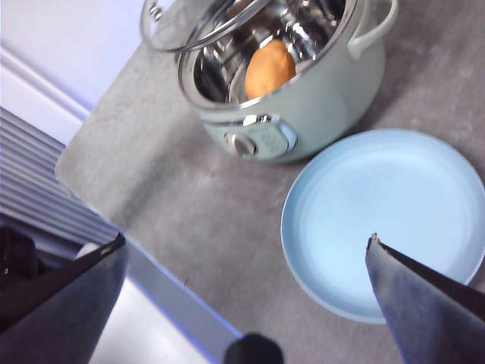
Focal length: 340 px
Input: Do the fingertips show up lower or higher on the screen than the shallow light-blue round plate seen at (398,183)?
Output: lower
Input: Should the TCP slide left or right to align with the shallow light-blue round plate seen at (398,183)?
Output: right
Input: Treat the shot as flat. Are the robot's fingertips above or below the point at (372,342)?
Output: above
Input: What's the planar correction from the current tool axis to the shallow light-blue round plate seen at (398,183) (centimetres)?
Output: right 16.3, down 6.5
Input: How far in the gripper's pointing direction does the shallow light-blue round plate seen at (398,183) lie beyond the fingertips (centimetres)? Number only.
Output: 22.9
